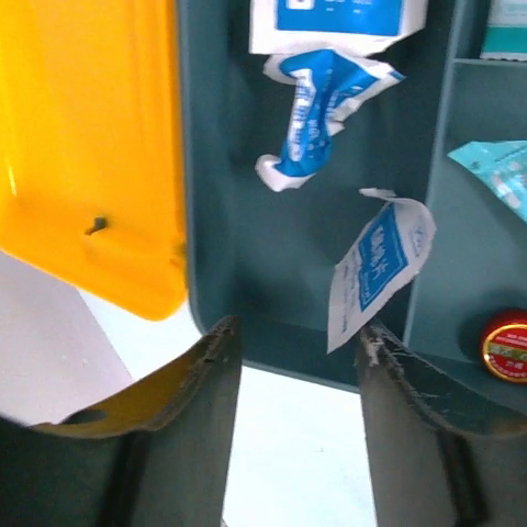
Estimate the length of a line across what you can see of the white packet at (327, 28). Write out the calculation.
True size ≈ 4.9 cm
Edge pixels: (250, 28), (419, 28)
Apparent size = 419 - 250 = 169 px
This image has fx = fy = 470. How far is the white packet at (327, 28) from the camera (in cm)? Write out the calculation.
Distance = focal length · true size / apparent size = 470 · 4.9 / 169 = 13.6 cm
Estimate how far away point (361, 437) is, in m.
0.34
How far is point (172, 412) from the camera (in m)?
0.09
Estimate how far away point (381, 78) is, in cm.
13.5
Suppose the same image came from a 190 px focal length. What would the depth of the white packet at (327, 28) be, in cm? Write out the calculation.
Distance = focal length · true size / apparent size = 190 · 4.9 / 169 = 5.5 cm
